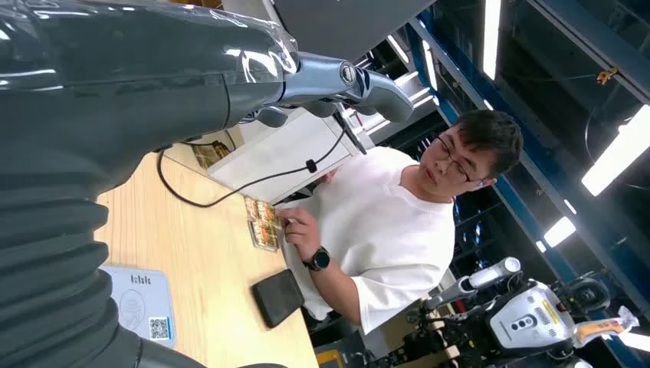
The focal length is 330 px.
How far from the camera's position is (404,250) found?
2.557ft
